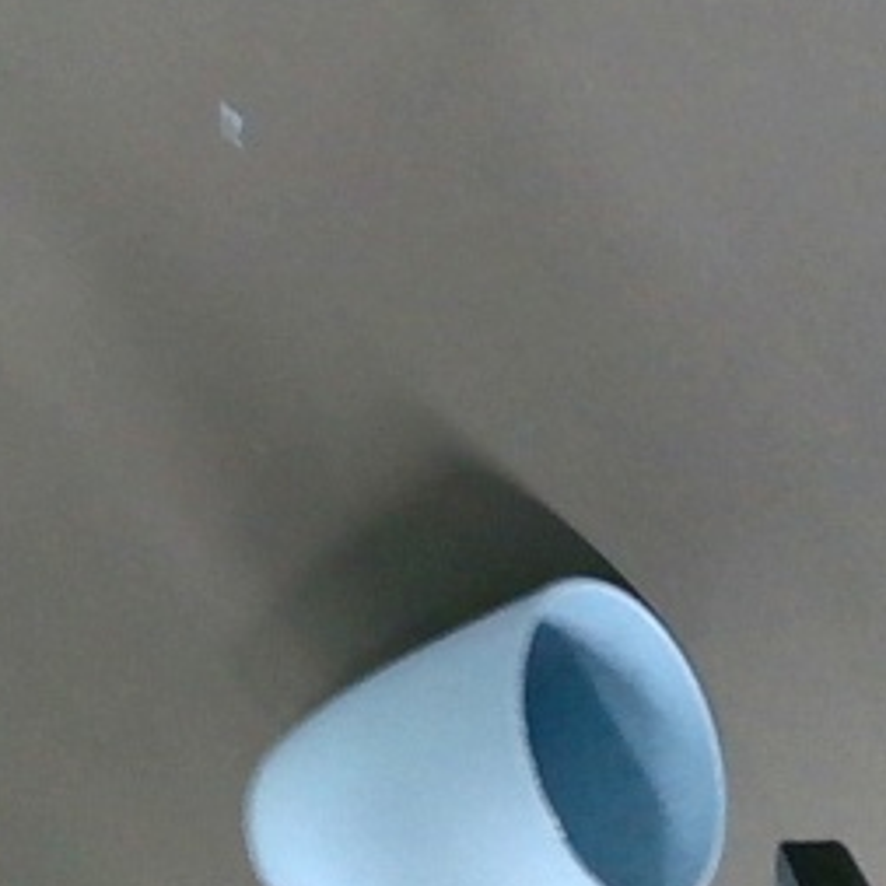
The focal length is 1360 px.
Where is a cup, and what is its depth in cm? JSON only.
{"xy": [478, 772], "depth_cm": 29.0}
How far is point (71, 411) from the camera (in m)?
0.34
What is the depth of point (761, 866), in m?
0.36
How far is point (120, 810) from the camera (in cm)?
42.0
